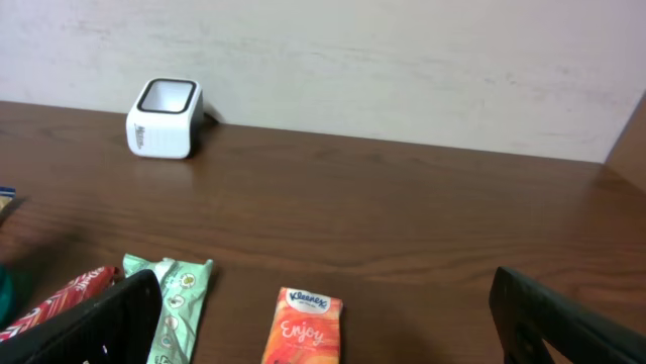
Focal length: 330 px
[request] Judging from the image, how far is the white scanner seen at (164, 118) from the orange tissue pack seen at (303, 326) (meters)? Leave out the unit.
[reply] 0.354
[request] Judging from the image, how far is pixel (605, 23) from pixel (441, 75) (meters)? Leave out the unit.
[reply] 0.252
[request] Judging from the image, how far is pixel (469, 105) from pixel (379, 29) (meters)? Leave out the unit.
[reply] 0.208
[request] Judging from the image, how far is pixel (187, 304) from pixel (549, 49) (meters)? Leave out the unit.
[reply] 0.627
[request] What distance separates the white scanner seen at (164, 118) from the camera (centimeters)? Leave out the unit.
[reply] 44.9
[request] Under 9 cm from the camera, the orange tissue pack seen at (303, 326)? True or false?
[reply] False.
